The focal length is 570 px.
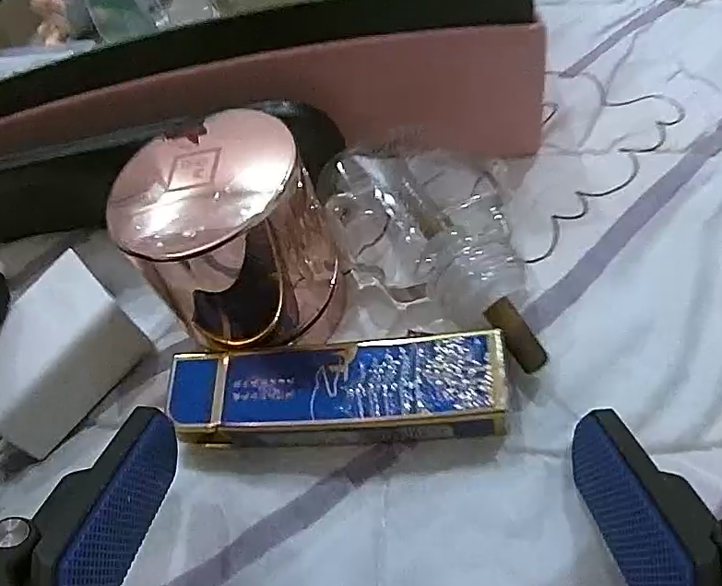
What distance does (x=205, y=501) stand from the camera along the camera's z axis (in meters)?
0.123

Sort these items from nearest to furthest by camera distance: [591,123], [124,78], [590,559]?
[590,559], [124,78], [591,123]

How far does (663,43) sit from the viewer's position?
0.617 feet

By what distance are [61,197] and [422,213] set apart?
115mm

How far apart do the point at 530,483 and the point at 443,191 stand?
80mm

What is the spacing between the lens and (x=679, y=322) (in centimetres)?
12.6

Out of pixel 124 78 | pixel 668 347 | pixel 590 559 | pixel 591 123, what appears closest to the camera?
pixel 590 559

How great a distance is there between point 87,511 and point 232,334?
59 mm

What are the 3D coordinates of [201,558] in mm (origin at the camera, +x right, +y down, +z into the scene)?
(-36, 60, 115)

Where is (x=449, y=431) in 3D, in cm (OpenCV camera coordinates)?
(1.9, 3.0, 11.9)

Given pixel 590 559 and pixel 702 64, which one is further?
pixel 702 64

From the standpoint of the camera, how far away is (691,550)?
2.61 inches

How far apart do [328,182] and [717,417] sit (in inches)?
4.71

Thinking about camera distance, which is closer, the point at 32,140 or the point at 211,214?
the point at 211,214

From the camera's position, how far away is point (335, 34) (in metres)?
0.137

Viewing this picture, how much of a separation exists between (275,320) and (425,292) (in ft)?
0.126

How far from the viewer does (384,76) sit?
14.6 cm

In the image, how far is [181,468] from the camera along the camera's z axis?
0.129 m

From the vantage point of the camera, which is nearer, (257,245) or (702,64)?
(257,245)

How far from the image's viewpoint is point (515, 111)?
15.5 centimetres

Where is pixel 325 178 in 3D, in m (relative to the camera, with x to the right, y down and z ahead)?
(-0.010, -0.032, 0.158)

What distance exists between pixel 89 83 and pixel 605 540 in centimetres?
17.5

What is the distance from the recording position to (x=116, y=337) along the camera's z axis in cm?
13.8
